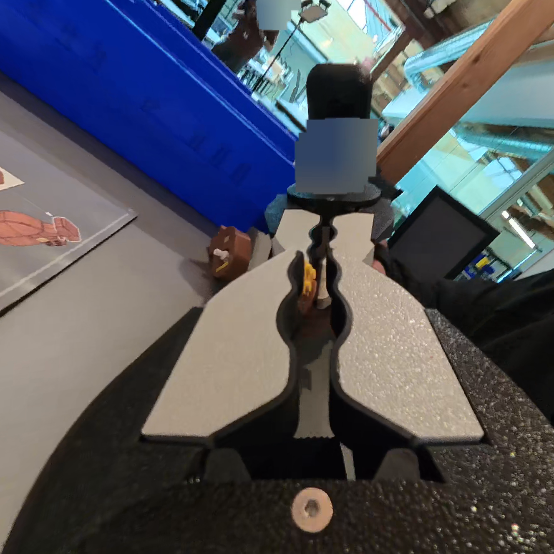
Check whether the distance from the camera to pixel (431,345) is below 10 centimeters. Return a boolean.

true

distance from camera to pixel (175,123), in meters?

0.312 meters

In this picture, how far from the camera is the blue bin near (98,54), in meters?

0.289 meters

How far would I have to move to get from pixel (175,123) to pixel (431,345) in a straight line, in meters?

0.305 meters

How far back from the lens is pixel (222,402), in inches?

2.7 inches

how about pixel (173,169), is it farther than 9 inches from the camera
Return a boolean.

true

